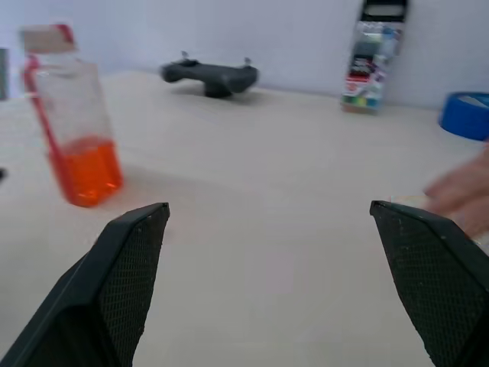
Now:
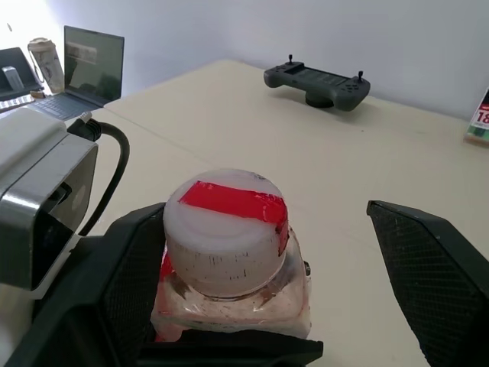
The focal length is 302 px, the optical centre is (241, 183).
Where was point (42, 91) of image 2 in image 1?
out of view
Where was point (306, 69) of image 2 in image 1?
[199, 64]
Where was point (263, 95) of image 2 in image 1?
[165, 93]
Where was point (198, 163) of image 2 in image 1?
hidden
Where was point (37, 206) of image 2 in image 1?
out of view
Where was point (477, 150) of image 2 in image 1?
[351, 115]
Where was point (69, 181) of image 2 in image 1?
moved
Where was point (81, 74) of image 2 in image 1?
out of view
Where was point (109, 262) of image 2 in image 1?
on the gripper
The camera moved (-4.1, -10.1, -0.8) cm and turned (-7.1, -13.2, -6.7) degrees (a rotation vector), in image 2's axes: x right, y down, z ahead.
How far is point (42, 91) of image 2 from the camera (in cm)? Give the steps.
Same point in image 1: out of view, so can't triangulate
Depth by eye ~ 115.6 cm
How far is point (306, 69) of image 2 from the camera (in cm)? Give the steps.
Same point in image 1: (199, 64)
Lens distortion: small
Without the rotation = (199, 64) rotated by (7.1, 13.2, 6.7) degrees = (286, 18)
Disparity in y = 18 - 69 = -51 px
Pixels from centre = 18 - 183 = -165 px
Depth = (focal length * move down - pixels from centre * move ahead) / disparity = (302 * (-10.1) - (-165) * (-0.8)) / (-51) = (-3050.2 - 132) / (-51) = -3182.2 / (-51) = 62.4 cm
